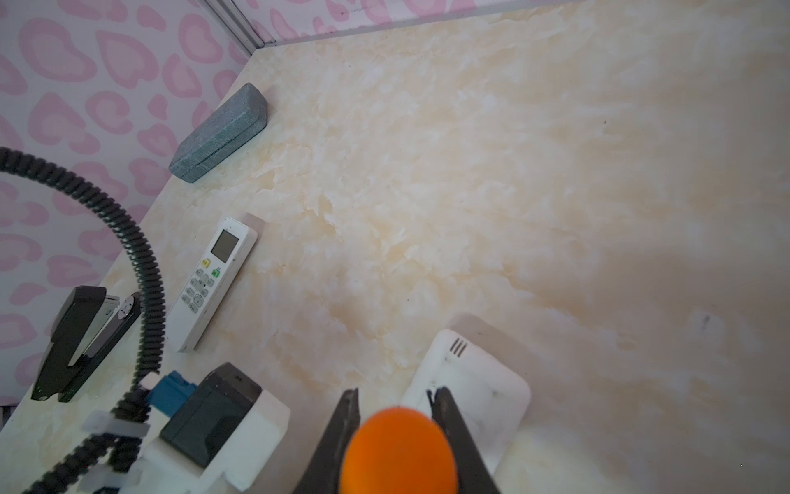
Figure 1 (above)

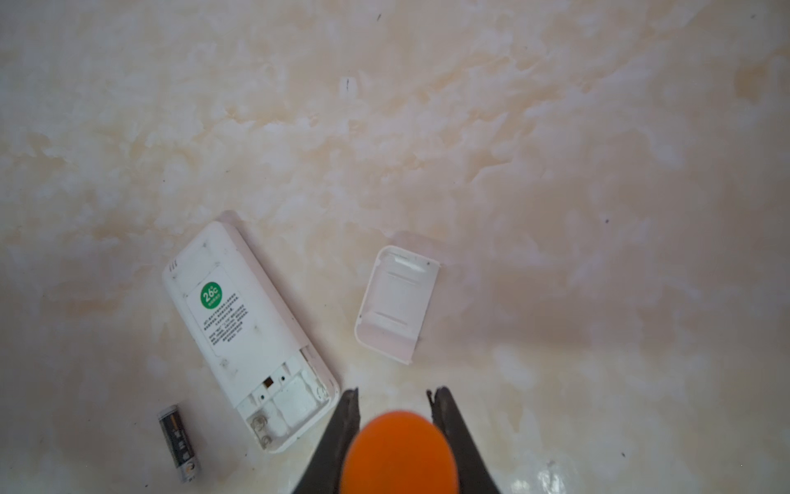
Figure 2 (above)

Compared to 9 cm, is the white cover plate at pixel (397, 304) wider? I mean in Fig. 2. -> No.
